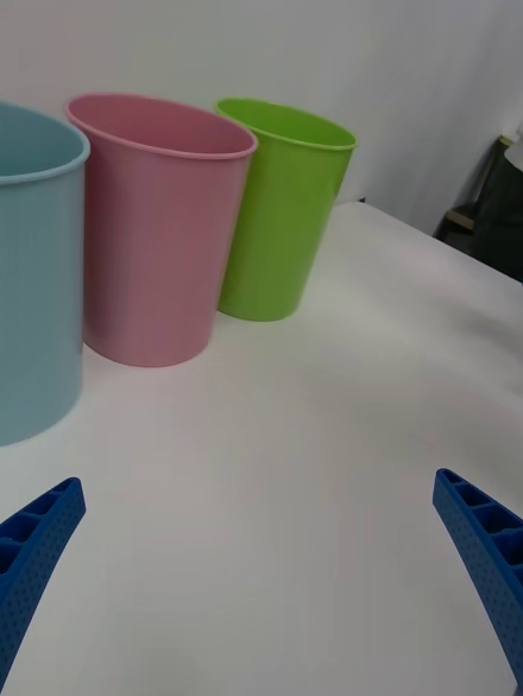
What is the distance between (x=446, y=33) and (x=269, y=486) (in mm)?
1009

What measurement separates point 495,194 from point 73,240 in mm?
1023

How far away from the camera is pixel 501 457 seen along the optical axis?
0.497m

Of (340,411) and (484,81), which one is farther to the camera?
(484,81)

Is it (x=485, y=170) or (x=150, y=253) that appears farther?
(x=485, y=170)

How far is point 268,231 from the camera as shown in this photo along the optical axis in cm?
51.6

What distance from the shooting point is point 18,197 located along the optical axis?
267mm

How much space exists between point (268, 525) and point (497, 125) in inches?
61.61

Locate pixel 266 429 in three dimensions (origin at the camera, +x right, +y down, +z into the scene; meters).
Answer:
(0.005, 0.080, 0.459)

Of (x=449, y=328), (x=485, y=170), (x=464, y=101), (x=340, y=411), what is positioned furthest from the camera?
(x=485, y=170)

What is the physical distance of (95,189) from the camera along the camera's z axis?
0.376 meters

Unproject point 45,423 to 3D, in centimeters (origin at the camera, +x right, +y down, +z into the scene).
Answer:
(-18.4, 6.4, 39.6)

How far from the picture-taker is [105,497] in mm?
366

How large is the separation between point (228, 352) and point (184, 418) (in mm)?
117

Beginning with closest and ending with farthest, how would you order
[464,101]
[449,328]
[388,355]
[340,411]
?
[340,411] → [388,355] → [449,328] → [464,101]

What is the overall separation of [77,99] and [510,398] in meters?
0.579

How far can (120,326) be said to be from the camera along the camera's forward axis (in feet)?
1.490

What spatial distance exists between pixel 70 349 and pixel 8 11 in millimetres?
302

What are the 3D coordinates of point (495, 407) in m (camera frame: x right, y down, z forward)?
(0.284, 0.073, 0.564)

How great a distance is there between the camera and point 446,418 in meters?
0.527

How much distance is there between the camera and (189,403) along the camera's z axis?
46.4 cm

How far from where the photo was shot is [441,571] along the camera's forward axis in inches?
14.77

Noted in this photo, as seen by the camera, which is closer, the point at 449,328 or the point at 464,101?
the point at 449,328
